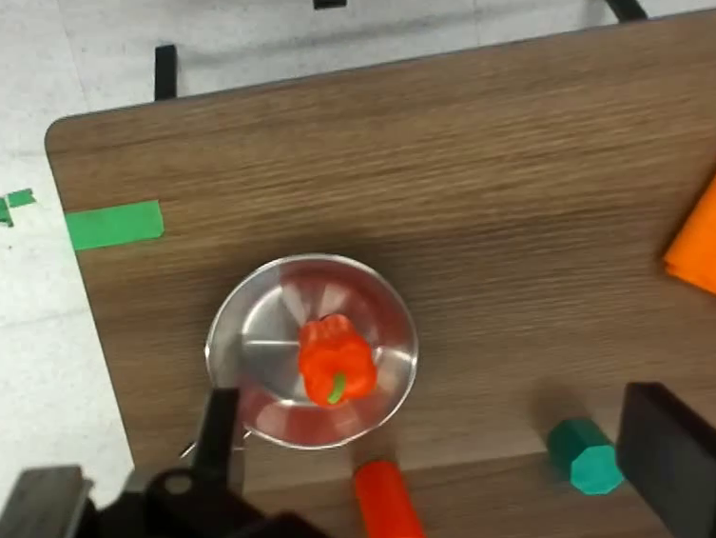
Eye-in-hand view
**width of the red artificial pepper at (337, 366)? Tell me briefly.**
Best guess: 4.5 centimeters.

